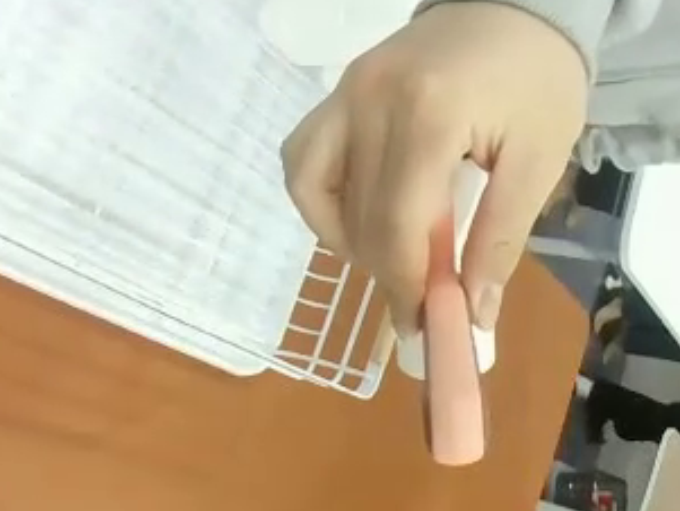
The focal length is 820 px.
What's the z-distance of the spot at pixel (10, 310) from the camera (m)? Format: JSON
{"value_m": 0.526}

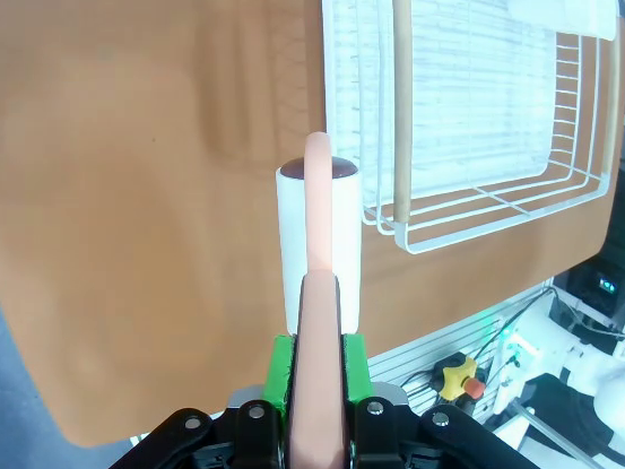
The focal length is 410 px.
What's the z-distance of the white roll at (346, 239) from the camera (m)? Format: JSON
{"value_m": 0.194}

